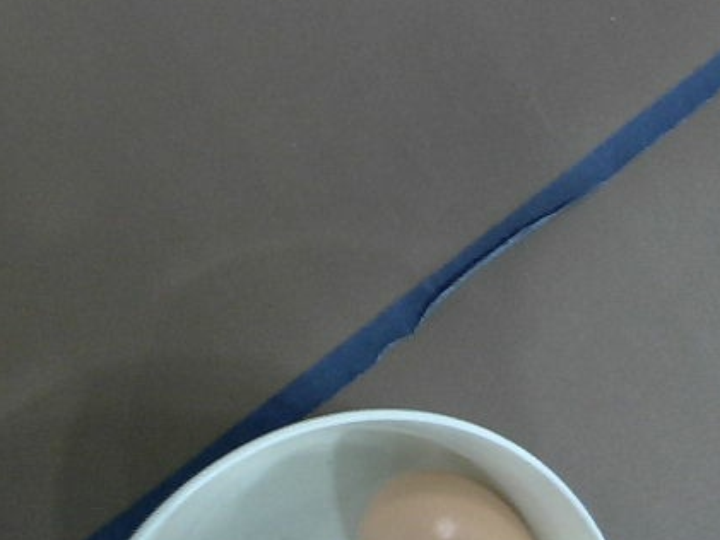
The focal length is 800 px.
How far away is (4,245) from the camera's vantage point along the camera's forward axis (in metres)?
0.191

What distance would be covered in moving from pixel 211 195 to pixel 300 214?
0.90 inches

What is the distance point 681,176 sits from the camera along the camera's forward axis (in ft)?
0.764

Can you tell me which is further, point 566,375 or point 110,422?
point 566,375

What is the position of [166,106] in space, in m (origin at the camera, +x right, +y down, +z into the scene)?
(-0.048, -0.041, 0.199)

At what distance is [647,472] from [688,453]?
0.015 metres

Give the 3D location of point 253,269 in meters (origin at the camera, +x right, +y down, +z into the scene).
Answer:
(-0.027, 0.000, 0.204)

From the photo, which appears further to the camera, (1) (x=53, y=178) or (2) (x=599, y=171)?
(2) (x=599, y=171)

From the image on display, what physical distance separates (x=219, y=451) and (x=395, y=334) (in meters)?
0.054

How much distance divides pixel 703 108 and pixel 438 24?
0.286 ft

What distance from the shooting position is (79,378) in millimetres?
195

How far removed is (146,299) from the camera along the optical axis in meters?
0.198

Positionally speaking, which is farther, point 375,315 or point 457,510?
point 375,315

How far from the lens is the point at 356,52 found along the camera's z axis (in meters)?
0.210

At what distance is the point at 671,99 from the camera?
0.233 m

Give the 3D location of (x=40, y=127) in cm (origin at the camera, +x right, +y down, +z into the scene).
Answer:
(-7.6, -3.4, 19.2)

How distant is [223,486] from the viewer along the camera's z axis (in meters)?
0.188

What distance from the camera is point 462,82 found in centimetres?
21.7

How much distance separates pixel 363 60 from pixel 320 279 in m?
0.059

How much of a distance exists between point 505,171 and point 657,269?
0.056m

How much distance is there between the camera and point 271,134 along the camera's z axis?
205 mm
